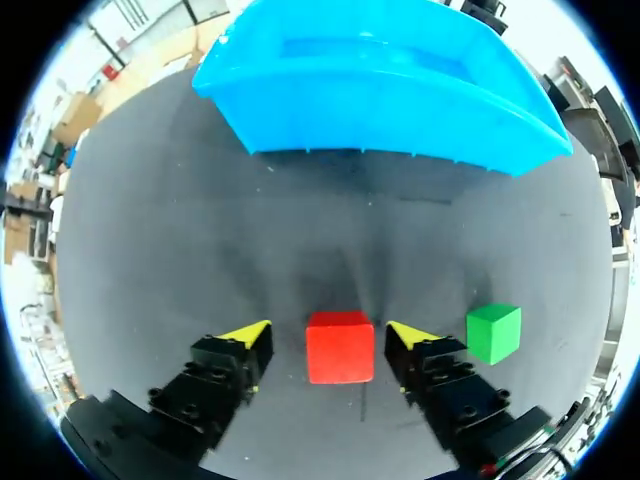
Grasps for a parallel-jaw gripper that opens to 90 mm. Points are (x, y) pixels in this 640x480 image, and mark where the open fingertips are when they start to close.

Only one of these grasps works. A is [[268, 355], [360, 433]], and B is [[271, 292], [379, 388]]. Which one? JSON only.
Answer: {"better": "B", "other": "misses"}

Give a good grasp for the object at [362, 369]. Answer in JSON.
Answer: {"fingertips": [[288, 341], [384, 337]]}

